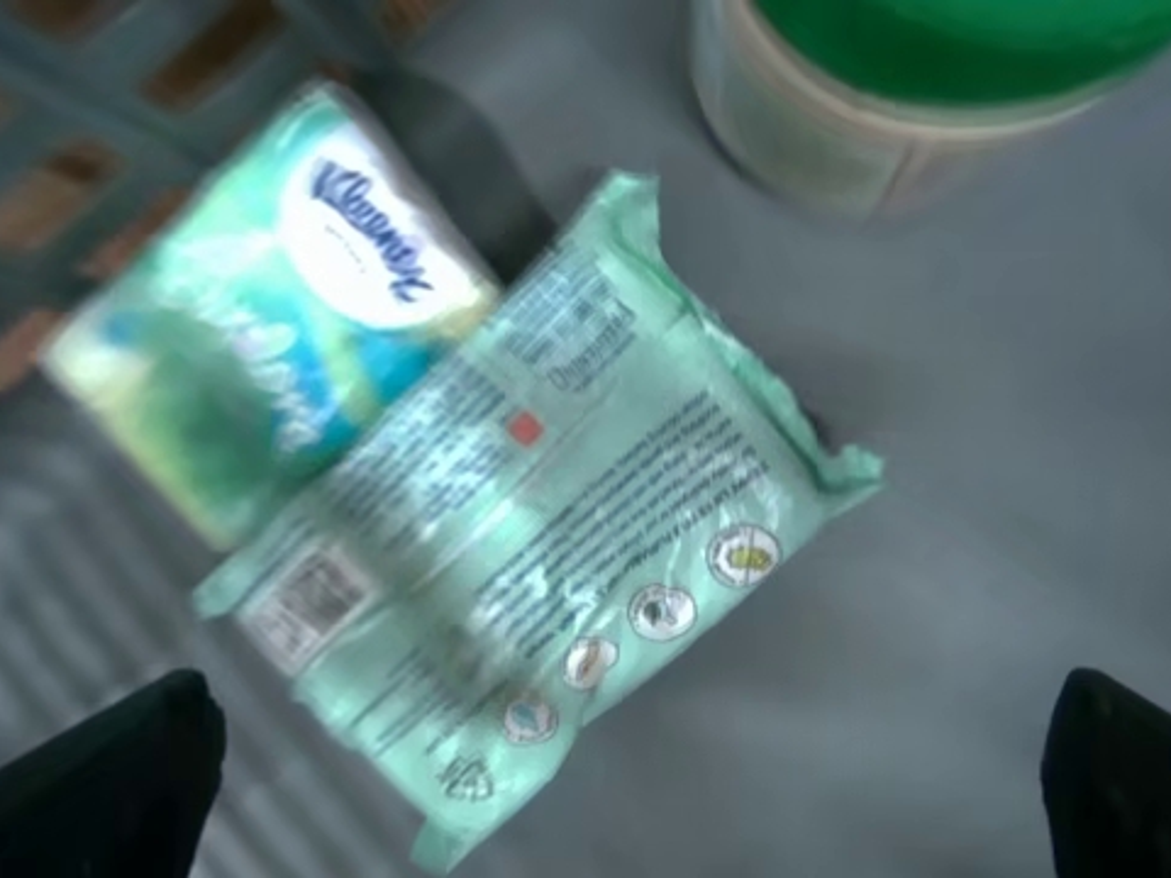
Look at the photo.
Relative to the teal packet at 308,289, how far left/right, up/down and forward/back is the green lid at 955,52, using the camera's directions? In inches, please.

3.5 to the right; 0.6 up; 2.3 back

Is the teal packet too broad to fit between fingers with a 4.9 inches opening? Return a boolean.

false

